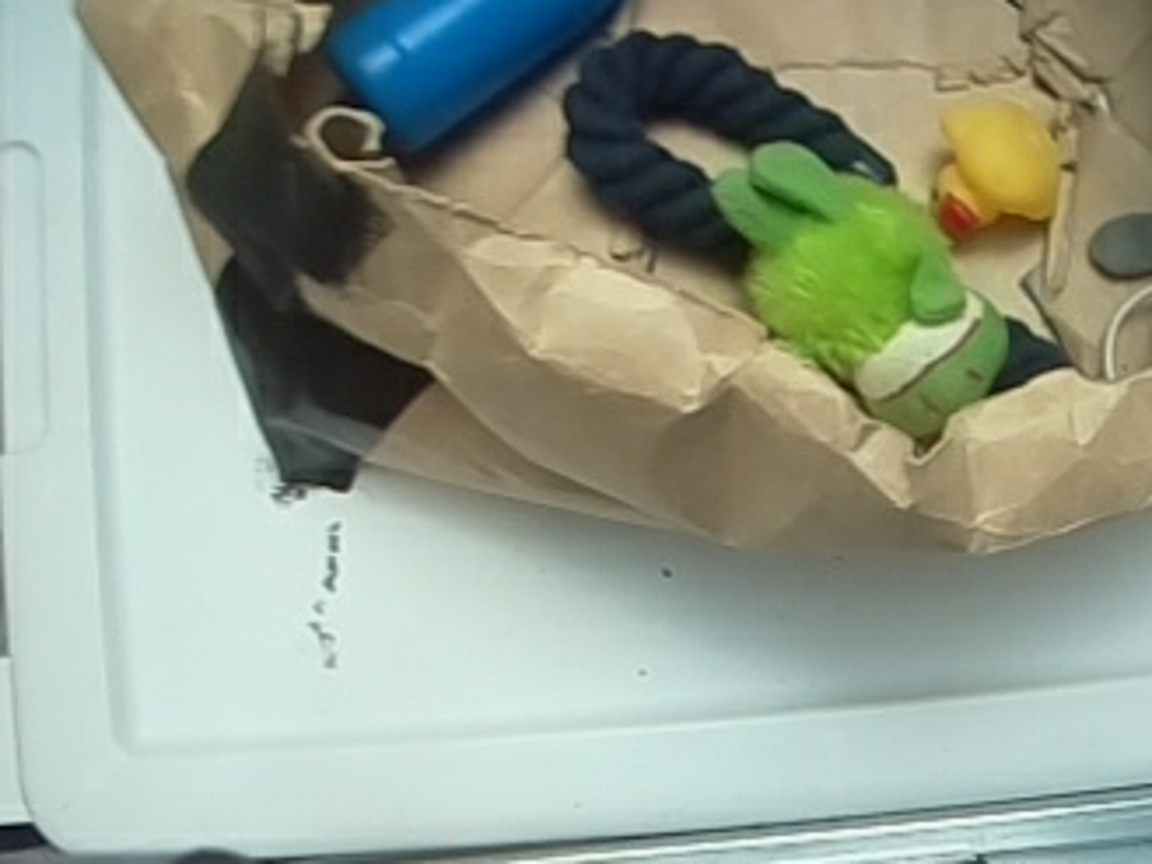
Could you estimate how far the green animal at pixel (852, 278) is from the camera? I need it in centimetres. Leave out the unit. 25.3
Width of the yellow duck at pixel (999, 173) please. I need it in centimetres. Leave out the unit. 2.8
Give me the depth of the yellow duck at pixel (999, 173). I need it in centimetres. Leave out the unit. 27.9
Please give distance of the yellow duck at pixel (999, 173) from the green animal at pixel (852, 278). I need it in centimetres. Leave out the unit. 5.6
